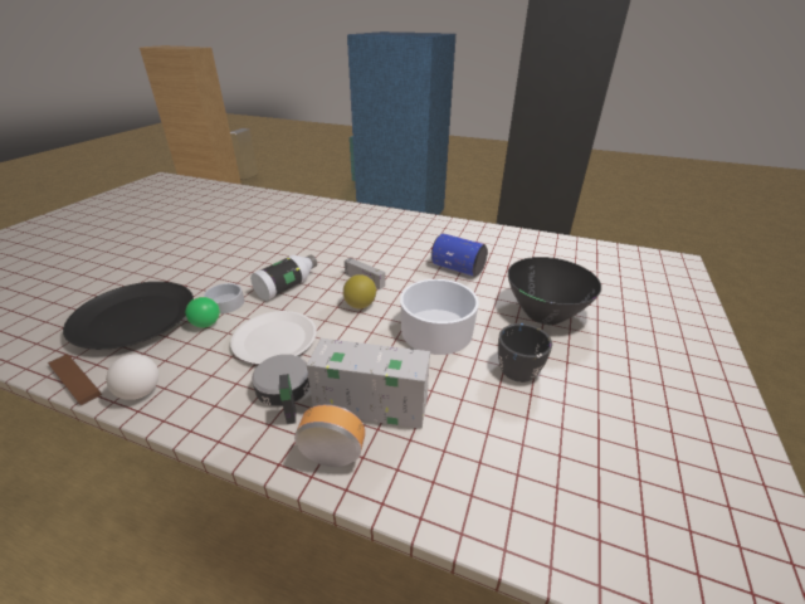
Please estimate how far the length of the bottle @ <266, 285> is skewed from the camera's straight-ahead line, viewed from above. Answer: 38°.
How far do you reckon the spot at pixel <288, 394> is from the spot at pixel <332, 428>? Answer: 10.2 cm.
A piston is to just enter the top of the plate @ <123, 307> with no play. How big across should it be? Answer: 20.7 cm.
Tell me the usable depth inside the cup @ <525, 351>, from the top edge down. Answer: 6.1 cm.
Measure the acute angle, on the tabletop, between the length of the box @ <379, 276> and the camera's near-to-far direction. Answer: 53°.
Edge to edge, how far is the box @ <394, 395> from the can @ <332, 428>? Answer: 4.6 cm.
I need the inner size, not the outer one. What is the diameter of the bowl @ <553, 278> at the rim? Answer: 16.5 cm.
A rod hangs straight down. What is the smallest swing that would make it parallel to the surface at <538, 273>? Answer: 29°.
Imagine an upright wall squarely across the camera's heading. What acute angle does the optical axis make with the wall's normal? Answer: 35°.
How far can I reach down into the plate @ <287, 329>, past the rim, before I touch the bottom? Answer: 0.9 cm.
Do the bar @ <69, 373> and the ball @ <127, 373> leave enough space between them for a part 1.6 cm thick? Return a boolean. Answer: True
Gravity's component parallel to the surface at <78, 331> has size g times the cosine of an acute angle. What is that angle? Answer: 63°.
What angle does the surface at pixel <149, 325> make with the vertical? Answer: 90°.
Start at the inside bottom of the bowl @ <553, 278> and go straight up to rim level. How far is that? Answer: 7.6 cm.
